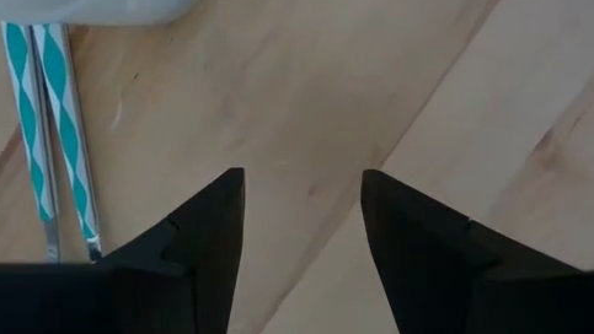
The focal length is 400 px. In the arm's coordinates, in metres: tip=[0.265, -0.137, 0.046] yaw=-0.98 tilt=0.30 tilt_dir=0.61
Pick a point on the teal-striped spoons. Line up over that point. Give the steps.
Teal-striped spoons: at (31, 119)
Going straight down, the gripper lands at: (297, 159)
Gap right in the image ≈ -0.110 m
Gap up in the image ≈ 0.017 m
Image right, in the arm's axes = (cos(yaw), sin(yaw)) = (cos(-0.98), sin(-0.98)) = (0.557, -0.830)
Image up, in the arm's axes = (-sin(yaw), cos(yaw)) = (0.830, 0.557)
Move = gap right × image right + gap up × image up = -0.110 × (0.557, -0.830) + 0.017 × (0.830, 0.557) = (-0.047, 0.101) m
Goal = tip + move = (0.265, -0.137) + (-0.047, 0.101) = (0.218, -0.036) m
Distance to move = √((-0.047)² + 0.101²) = 0.111 m
Already lined up (within 0.02 m)? 0.111 ≥ 0.02, so no
